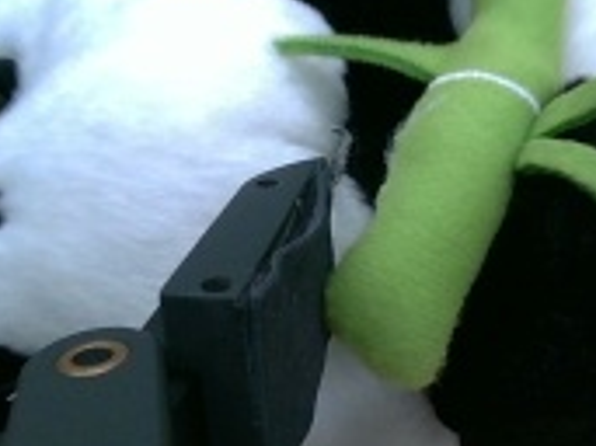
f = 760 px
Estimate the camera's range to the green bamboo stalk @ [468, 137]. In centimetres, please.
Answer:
about 10.4 cm
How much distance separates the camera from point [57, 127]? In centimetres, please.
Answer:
about 11.9 cm
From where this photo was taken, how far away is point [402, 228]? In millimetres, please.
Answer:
about 95 mm
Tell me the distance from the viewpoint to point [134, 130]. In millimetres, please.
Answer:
about 117 mm
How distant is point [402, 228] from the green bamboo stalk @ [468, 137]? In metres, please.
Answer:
about 0.019 m
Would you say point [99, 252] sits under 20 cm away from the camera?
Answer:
yep
